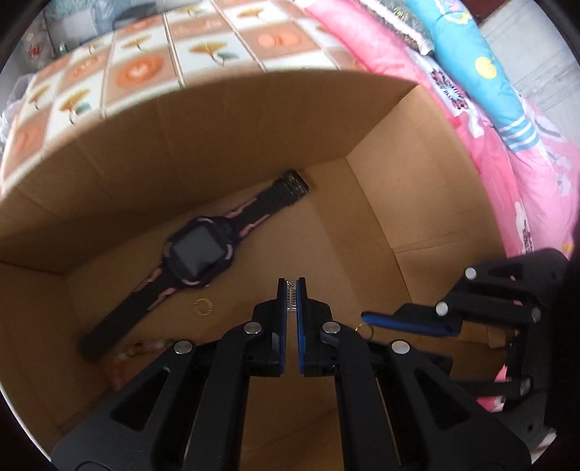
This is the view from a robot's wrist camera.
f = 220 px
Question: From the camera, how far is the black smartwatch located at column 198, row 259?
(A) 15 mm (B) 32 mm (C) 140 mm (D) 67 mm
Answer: C

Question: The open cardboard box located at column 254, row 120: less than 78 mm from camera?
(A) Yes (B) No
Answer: B

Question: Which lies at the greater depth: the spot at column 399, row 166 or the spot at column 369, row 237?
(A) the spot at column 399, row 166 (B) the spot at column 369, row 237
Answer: B

